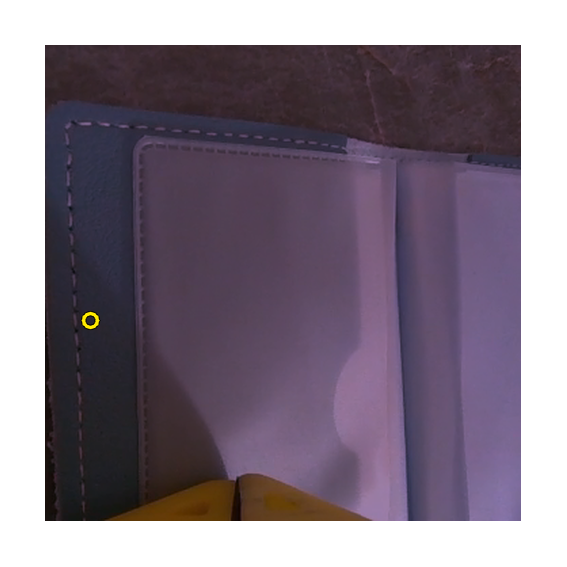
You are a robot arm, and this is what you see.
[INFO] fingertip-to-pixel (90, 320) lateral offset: Left by 2.2 cm
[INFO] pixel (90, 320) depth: 8.3 cm
